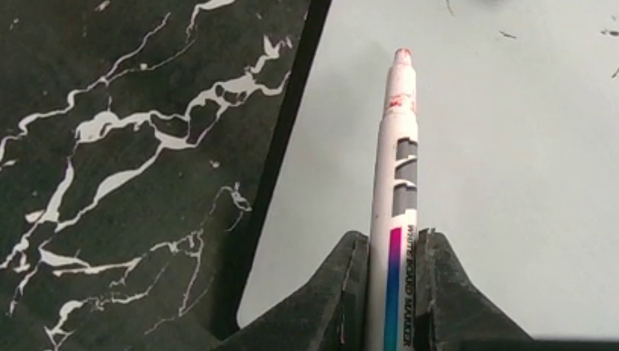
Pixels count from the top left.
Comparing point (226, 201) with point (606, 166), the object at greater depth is point (226, 201).
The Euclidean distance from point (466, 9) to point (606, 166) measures 8.3 cm.
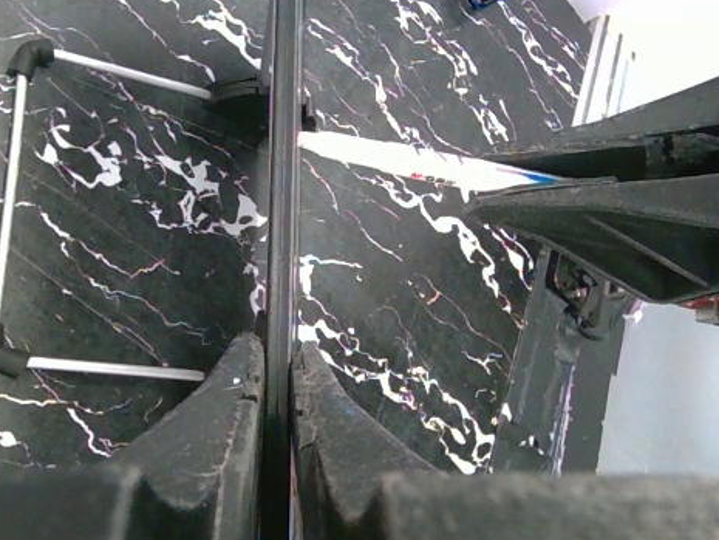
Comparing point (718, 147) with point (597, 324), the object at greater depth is point (597, 324).
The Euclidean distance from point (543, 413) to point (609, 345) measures 13.0 cm.
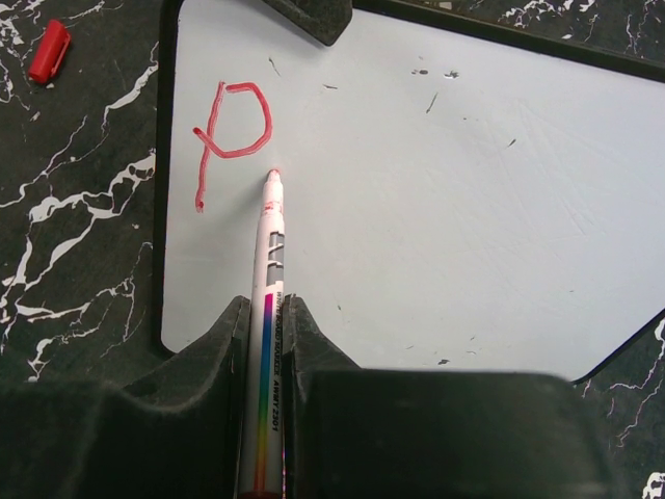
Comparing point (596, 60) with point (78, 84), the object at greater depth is point (78, 84).
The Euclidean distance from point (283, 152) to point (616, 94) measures 13.1 cm.
